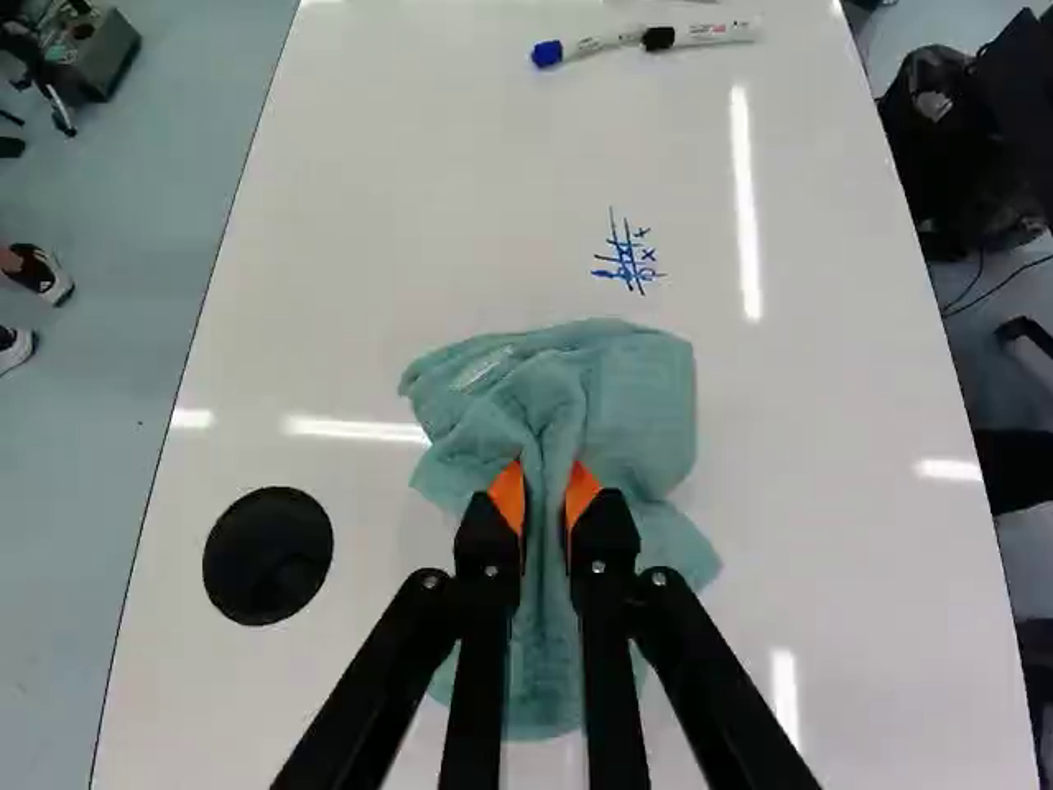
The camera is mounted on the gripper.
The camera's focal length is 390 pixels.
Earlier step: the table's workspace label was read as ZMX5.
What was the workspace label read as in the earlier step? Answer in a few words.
ZMX5
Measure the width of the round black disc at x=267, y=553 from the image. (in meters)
roughly 0.091 m
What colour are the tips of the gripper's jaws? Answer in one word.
Orange
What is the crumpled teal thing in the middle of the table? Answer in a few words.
A piece of cloth
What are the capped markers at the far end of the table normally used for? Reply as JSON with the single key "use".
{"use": "writing or drawing"}
